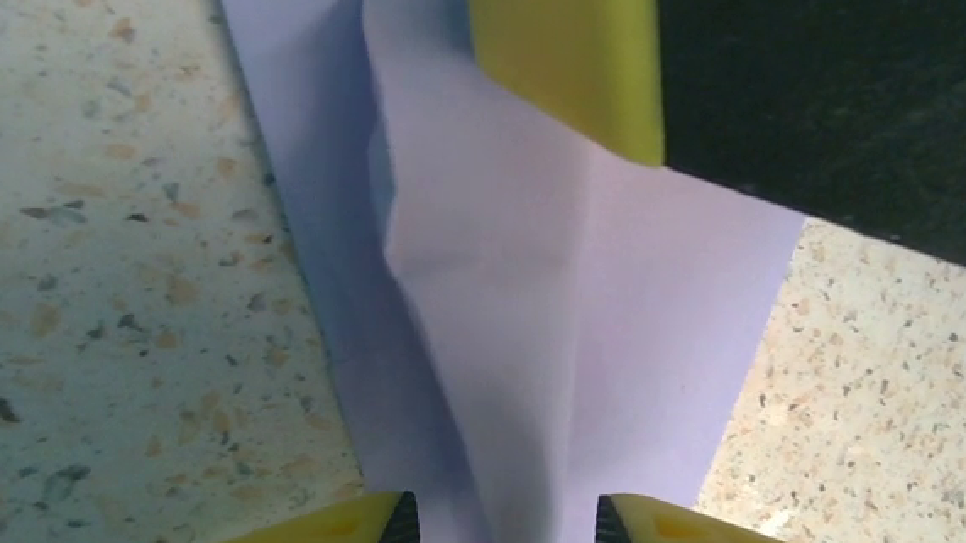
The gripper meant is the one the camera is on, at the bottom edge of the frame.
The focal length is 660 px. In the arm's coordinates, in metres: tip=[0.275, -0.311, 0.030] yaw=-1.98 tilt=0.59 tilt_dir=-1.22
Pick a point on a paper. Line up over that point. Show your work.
Paper: pixel (559, 359)
Where the gripper would land: (457, 479)
Error right in the picture ≈ 0.019 m
Error up in the picture ≈ 0.019 m
Picture right, in the arm's axes = (cos(yaw), sin(yaw)) = (cos(-1.98), sin(-1.98)) = (-0.398, -0.917)
Picture up, in the arm's axes = (-sin(yaw), cos(yaw)) = (0.917, -0.398)
Move = error right × picture right + error up × picture up = 0.019 × (-0.398, -0.917) + 0.019 × (0.917, -0.398) = (0.010, -0.025) m
Target = tip + move = (0.275, -0.311) + (0.010, -0.025) = (0.285, -0.336) m
Length of the move = √(0.010² + (-0.025)²) = 0.027 m
Lined up already (within 0.02 m)? 0.027 ≥ 0.02, so no
